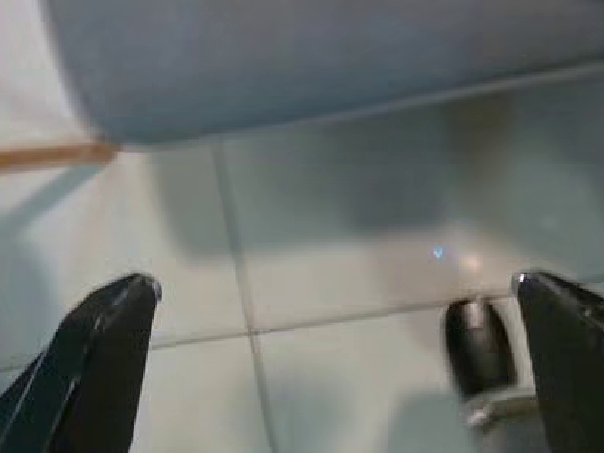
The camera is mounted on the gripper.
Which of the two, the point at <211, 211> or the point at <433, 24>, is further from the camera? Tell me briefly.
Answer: Probably the point at <211, 211>.
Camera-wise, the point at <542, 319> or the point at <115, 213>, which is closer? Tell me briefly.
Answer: The point at <542, 319> is nearer the lens.
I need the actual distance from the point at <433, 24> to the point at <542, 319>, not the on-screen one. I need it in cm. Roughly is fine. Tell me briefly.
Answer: roughly 24 cm
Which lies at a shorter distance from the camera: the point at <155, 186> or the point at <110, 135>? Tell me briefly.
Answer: The point at <110, 135> is closer to the camera.
